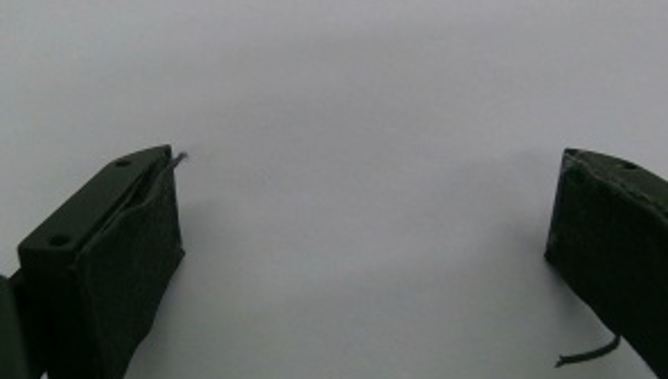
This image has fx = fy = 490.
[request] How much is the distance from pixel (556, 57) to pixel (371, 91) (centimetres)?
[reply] 4.9 centimetres.
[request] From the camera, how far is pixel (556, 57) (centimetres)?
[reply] 12.8 centimetres.
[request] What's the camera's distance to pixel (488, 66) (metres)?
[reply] 0.126 metres.
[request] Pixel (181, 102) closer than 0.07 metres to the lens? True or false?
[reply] False.
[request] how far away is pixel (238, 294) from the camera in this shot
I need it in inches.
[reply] 4.1 inches.
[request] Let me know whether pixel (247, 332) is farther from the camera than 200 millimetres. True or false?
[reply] False.
